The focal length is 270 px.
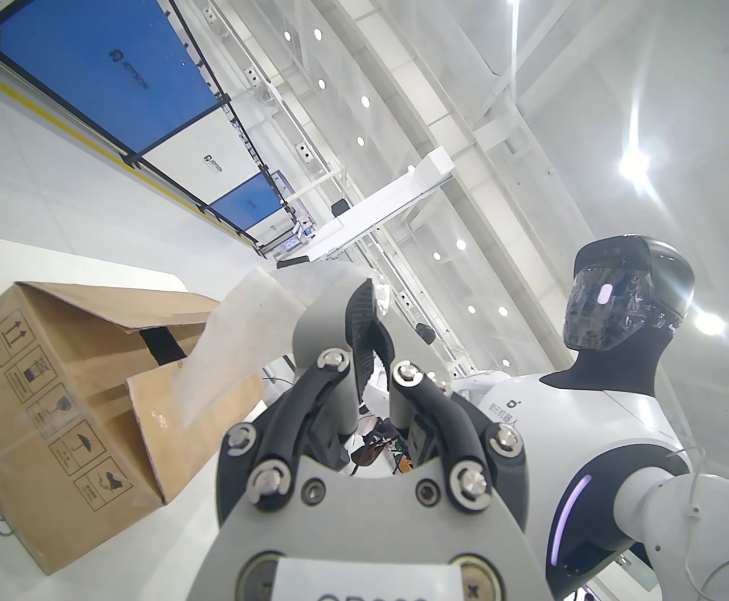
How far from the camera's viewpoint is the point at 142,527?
330mm

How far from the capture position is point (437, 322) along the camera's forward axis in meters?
6.703

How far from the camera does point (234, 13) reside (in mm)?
4950

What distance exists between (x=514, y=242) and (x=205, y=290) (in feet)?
14.037

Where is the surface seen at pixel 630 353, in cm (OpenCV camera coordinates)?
(41.6, 8.7, 41.5)

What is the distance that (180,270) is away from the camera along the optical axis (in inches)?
85.31

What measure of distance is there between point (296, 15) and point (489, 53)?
3644 millimetres

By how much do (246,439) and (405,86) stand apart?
207.53 inches

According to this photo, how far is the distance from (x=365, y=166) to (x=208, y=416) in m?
6.621

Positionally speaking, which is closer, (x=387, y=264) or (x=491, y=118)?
(x=491, y=118)

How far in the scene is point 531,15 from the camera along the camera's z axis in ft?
8.546

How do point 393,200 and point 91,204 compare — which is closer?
point 91,204

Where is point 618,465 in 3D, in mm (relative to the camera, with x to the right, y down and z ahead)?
(312, 210, 318)

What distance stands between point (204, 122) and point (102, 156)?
93.7 centimetres

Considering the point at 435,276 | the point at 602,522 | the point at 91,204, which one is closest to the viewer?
the point at 602,522

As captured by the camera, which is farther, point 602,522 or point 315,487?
point 602,522

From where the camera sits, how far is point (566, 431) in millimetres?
369

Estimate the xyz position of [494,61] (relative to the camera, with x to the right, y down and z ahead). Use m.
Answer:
(1.563, -3.077, 3.306)

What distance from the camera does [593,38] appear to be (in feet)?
7.640

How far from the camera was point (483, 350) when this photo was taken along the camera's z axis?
6.546 m

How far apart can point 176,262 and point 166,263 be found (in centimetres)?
16.8

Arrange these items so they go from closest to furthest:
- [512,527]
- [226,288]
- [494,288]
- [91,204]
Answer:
[512,527]
[91,204]
[226,288]
[494,288]

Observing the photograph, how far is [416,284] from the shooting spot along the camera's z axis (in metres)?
6.810
